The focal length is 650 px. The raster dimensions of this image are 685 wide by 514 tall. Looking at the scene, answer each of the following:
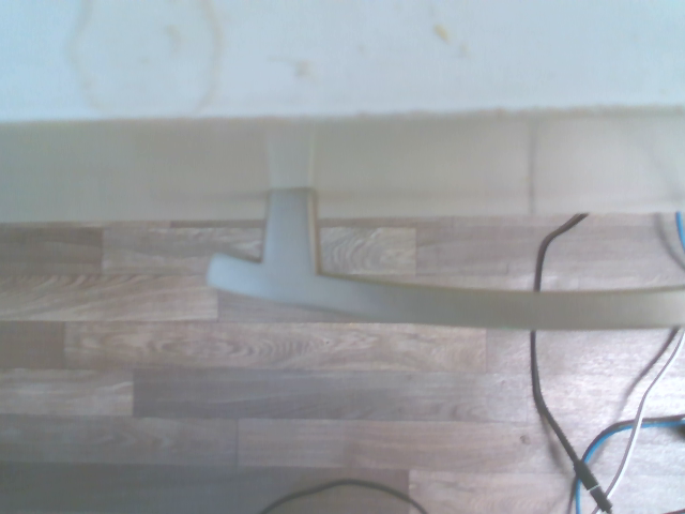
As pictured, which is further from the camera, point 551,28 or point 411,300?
point 411,300

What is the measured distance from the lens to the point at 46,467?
0.927 metres

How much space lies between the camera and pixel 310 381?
0.901m

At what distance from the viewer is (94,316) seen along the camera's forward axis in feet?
3.035

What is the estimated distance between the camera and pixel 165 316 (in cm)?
91.8

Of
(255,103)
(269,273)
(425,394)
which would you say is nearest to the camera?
(255,103)

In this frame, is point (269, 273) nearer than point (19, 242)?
Yes

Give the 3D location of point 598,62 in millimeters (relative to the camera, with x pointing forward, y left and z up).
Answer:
(76, -30, 23)

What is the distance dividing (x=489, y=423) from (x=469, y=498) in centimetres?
10.4

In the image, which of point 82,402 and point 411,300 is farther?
point 82,402

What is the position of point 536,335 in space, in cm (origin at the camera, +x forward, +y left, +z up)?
(87.8, -26.2, -10.4)

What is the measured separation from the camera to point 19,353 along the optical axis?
3.061 ft

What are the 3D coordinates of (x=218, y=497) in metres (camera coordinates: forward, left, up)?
(0.908, 0.171, -0.332)

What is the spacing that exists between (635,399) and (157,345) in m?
0.655

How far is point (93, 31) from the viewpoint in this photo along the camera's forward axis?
0.252 ft

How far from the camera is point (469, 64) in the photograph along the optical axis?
0.251 feet

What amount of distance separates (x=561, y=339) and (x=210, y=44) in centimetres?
87.0

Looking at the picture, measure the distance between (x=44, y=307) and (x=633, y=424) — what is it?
82.8cm

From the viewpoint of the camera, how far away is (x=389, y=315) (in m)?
0.131

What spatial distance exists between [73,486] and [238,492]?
23.6 cm

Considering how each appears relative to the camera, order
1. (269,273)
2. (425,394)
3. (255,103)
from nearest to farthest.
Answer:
(255,103), (269,273), (425,394)

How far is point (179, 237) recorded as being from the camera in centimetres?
91.8

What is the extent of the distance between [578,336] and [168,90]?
87.8cm
